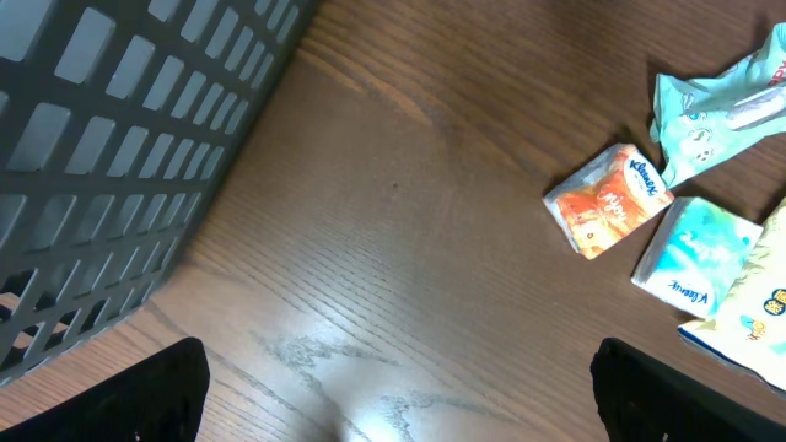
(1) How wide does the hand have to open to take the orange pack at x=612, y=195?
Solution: 7.4 cm.
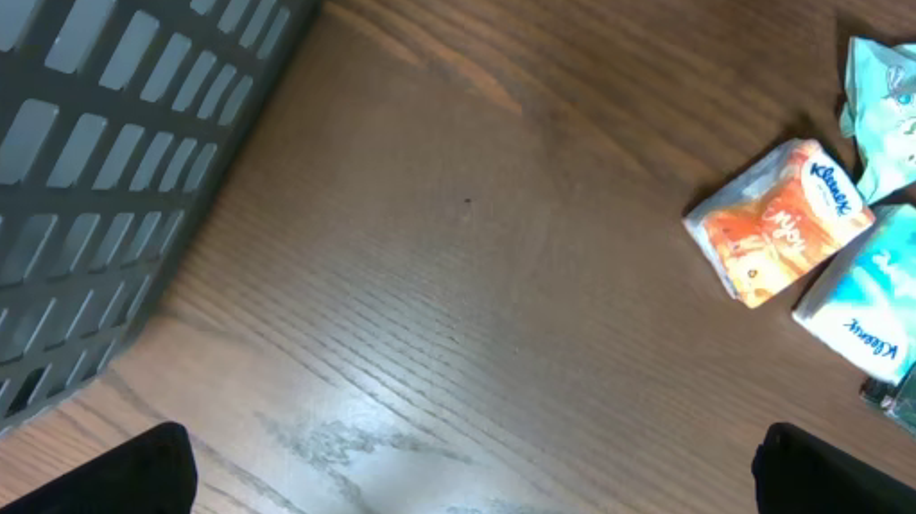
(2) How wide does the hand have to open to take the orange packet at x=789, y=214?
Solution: 7.5 cm.
